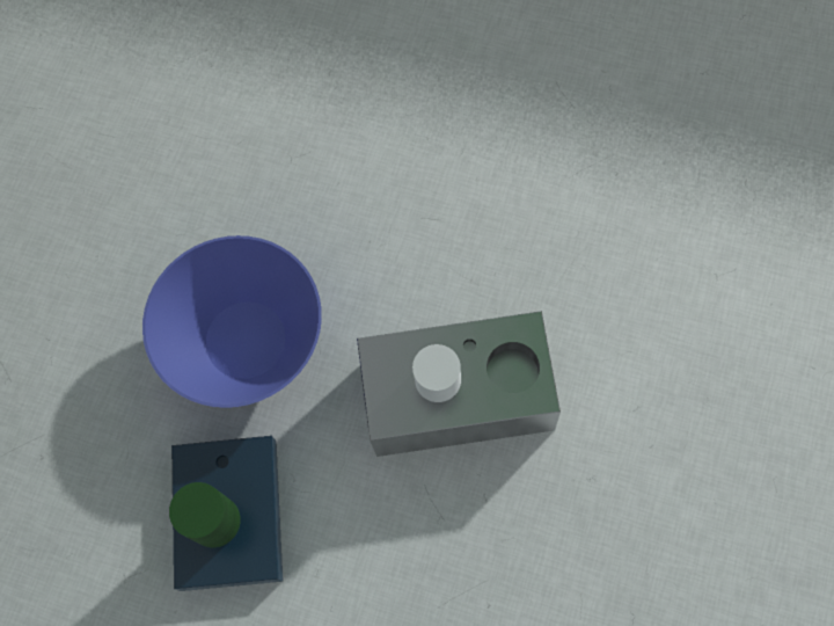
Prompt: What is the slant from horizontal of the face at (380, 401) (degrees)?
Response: 0

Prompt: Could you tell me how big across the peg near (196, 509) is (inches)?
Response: 1.1

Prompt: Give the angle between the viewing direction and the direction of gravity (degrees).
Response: 19

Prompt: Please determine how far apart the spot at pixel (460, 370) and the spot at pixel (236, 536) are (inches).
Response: 6.0

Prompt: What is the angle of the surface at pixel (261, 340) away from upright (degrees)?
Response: 90

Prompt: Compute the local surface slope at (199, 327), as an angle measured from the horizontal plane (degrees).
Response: 50

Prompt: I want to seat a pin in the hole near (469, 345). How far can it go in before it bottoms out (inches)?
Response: 0.2

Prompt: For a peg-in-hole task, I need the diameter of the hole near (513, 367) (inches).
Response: 1.1

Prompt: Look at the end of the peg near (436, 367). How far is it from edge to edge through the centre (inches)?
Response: 1.0

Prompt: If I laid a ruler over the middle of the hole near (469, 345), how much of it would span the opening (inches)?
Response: 0.3

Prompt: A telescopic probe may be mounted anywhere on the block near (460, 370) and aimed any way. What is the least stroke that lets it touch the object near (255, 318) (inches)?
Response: 0.8

